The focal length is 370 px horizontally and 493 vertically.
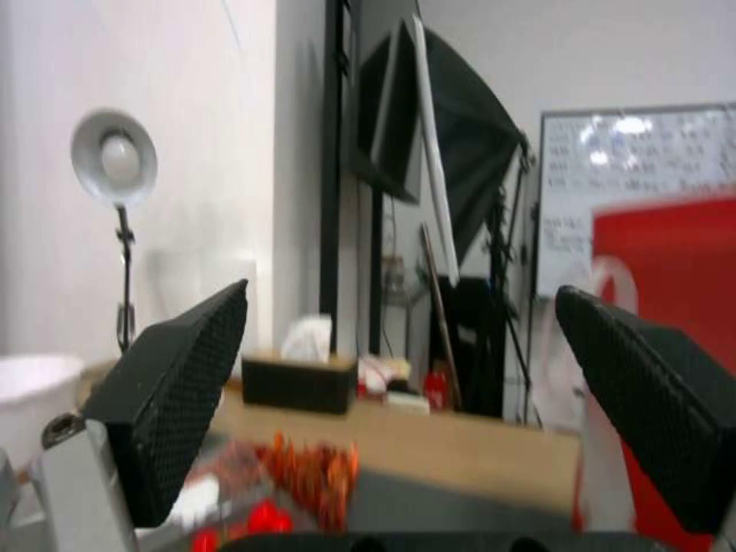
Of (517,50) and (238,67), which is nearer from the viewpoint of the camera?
(238,67)

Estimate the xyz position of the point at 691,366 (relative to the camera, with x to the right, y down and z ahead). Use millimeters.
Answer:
(67, 14, 78)

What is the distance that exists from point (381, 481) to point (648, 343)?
0.524 metres

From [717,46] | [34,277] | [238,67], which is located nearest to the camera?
[238,67]

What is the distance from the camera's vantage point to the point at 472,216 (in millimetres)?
1317

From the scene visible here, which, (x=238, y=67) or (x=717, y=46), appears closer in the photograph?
(x=238, y=67)

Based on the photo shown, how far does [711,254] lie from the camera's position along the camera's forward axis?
197mm

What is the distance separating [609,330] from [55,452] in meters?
0.119

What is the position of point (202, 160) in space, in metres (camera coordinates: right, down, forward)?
(-0.412, -0.217, 0.912)

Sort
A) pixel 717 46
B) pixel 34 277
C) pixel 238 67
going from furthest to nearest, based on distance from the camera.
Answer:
1. pixel 717 46
2. pixel 34 277
3. pixel 238 67

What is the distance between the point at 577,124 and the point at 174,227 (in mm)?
2327

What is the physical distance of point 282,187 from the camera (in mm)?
907

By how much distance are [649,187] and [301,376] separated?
7.805 feet

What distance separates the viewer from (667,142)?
7.141 ft

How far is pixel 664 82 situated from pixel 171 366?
2.995 m

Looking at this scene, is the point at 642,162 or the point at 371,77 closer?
the point at 371,77

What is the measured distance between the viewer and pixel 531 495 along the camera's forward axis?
0.544 meters

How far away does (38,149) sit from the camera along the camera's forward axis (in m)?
1.045

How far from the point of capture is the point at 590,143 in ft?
7.494

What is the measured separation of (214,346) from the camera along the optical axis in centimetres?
9.8

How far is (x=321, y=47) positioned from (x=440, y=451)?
863 mm

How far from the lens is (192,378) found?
0.284 ft

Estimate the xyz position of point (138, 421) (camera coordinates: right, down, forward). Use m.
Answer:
(-0.043, 0.020, 0.069)
